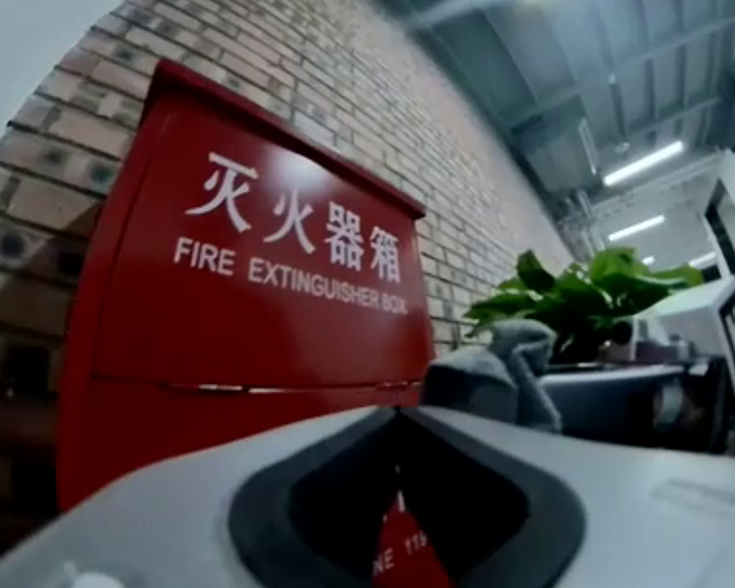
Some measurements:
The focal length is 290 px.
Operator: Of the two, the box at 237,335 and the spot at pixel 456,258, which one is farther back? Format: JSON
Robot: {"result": "spot at pixel 456,258"}
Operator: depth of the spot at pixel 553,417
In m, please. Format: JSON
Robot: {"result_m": 0.101}
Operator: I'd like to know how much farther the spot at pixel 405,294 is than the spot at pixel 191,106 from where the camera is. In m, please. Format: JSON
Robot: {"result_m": 0.143}
